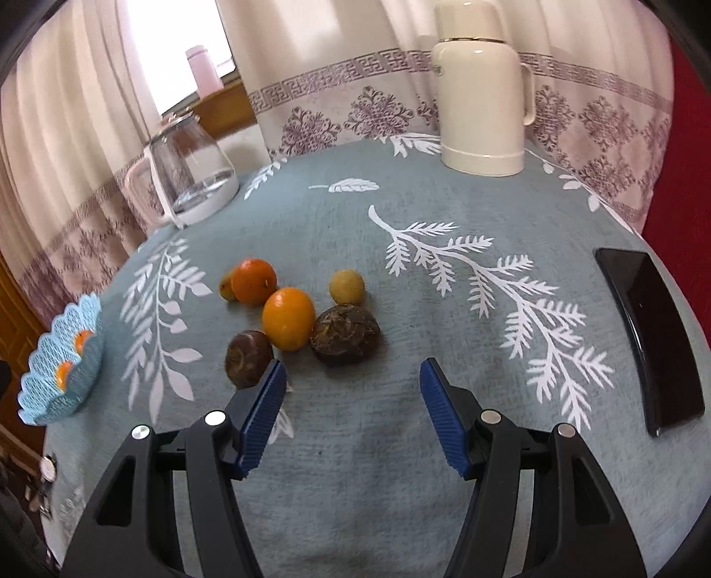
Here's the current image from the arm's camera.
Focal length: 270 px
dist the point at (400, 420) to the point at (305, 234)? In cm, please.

20.9 cm

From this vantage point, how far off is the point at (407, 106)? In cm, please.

44.0 cm

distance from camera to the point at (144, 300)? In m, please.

0.287 m

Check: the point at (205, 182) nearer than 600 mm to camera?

yes

